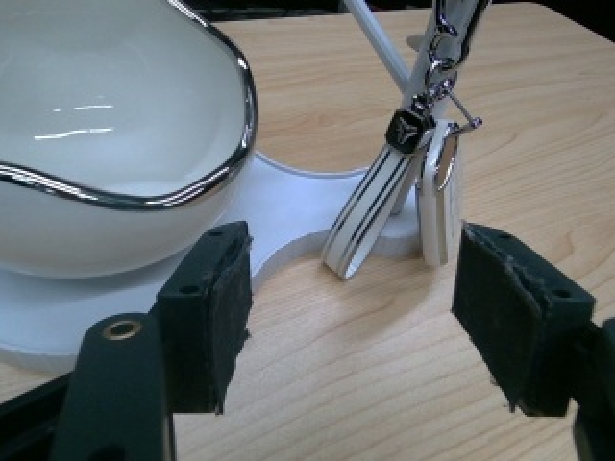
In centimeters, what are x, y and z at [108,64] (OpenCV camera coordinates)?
(-9.6, -8.1, 20.3)

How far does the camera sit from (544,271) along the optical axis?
77 millimetres

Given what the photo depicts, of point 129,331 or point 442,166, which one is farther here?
point 442,166

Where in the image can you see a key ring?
(406, 181)

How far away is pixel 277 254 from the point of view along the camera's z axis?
210 mm

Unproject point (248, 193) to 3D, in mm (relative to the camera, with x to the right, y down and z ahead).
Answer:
(-32, -21, 233)

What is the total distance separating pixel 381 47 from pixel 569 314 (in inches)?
5.95

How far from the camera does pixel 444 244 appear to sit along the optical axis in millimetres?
200

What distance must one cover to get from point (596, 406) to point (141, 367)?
0.070m

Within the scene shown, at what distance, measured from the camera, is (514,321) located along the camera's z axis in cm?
7.8

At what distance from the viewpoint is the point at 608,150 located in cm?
32.7

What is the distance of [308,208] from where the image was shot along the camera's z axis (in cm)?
23.0

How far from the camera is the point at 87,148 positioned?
0.202 m

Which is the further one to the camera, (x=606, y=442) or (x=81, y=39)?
(x=81, y=39)

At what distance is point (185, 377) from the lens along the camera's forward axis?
0.074m

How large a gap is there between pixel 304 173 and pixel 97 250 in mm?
132

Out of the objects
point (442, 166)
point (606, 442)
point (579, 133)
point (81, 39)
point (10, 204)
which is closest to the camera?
point (606, 442)

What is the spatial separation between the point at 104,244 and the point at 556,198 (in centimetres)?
27.6
